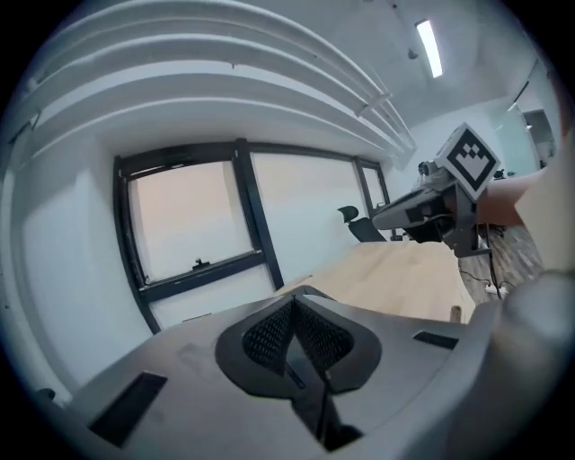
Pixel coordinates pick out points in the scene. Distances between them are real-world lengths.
Straight-line distance, the spot at (388, 266) to the spot at (235, 265): 0.880 m.
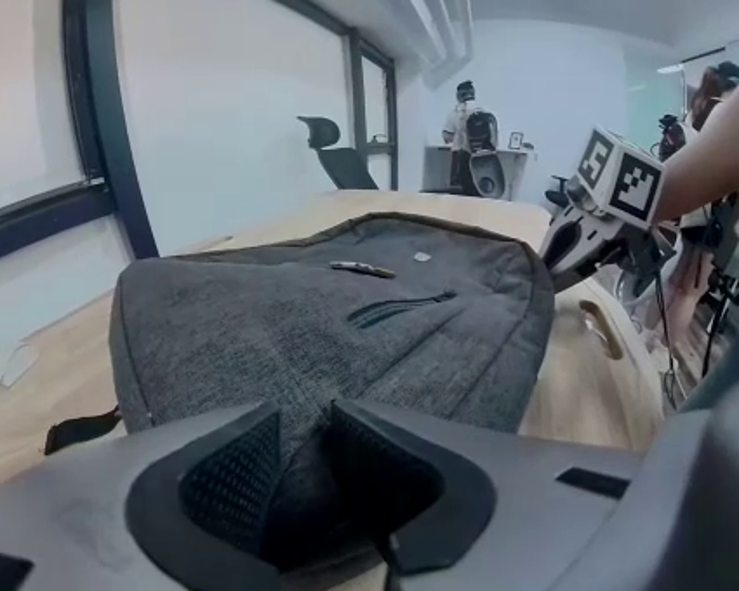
Straight-line distance, the spot at (480, 66) to the spot at (308, 192): 2.915 m.
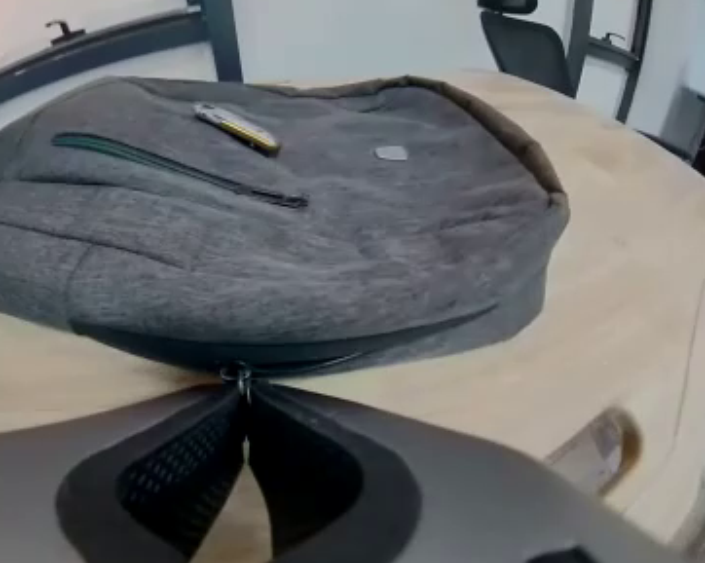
Straight-line distance, the spot at (141, 304) to the spot at (189, 283): 0.019 m.
